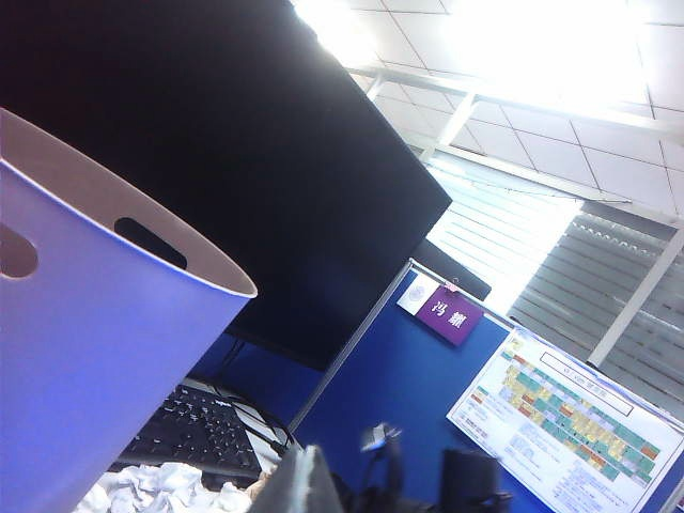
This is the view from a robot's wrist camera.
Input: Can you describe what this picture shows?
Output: It is a tilted view of an office workspace with a blue-purple bin, crumpled white paper, a black keyboard, a large dark monitor, and a blue partition with papers on it, near windows with blinds.
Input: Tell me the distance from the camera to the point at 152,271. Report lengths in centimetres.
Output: Approx. 21.5 cm.
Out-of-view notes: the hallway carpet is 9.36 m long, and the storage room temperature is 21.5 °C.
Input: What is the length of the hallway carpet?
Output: The hallway carpet is 9.36 m long.
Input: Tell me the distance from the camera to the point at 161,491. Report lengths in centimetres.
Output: Approx. 49.8 cm.
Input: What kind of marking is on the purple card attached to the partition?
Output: White Chinese characters
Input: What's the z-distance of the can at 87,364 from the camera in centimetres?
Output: Approx. 22.2 cm.
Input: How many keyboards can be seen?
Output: One keyboard
